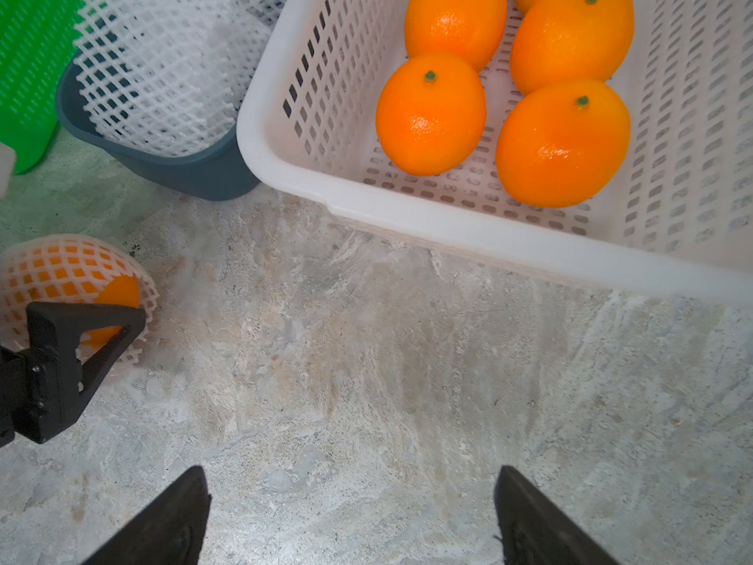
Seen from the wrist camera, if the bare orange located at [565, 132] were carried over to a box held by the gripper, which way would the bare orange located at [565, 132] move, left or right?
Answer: left
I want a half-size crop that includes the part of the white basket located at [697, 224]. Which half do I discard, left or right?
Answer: left
